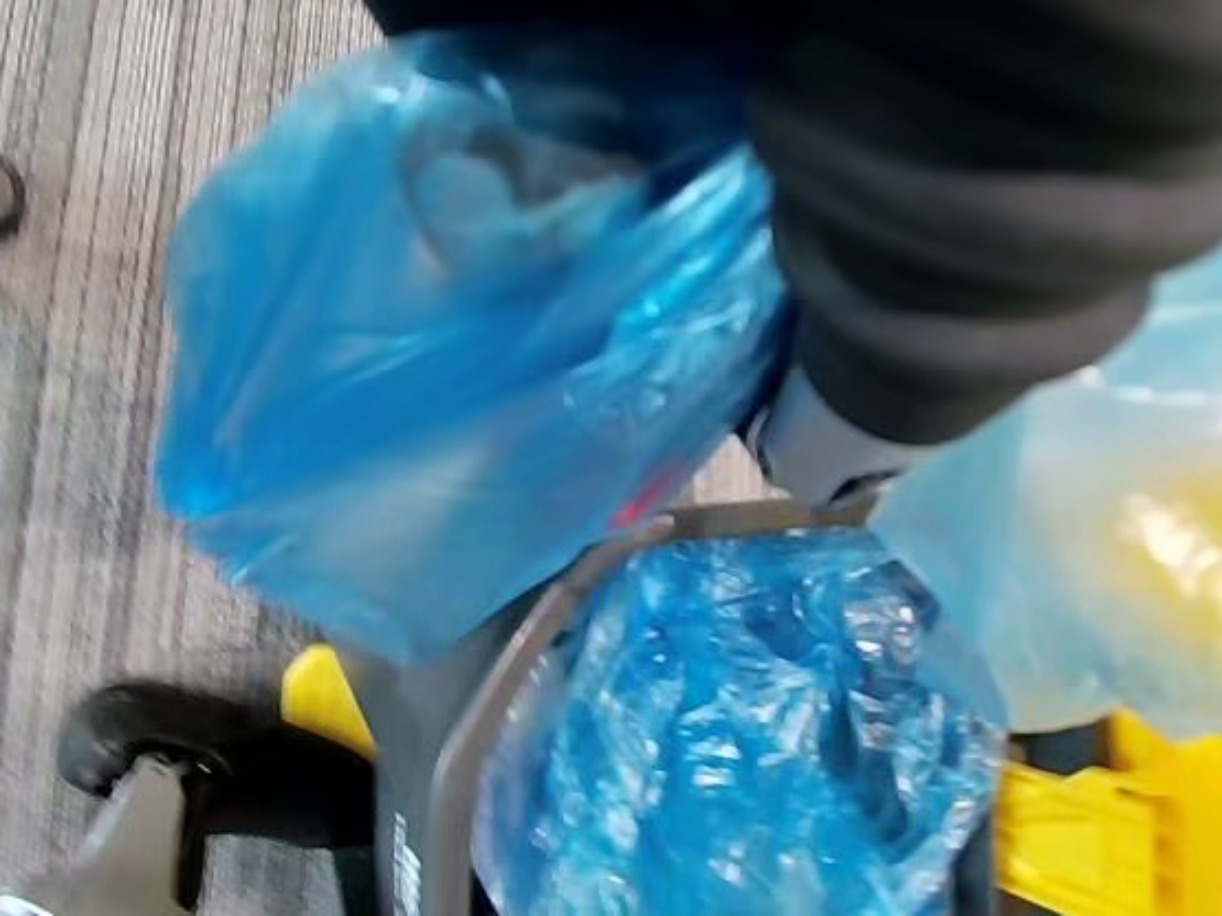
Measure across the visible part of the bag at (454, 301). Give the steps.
Real span ≈ 6.4 cm
Edge pixels: (310, 84), (606, 530)
Span in the image = √((606 - 310)² + (530 - 84)²) = 535 px
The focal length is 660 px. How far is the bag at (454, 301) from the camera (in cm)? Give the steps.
Depth = focal length · real span / span in the image = 660 · 6.4 / 535 = 7.9 cm
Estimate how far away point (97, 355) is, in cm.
42.7
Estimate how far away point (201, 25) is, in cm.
46.3
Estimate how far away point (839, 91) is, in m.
0.05
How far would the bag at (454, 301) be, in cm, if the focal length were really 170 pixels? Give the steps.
Depth = focal length · real span / span in the image = 170 · 6.4 / 535 = 2.0 cm
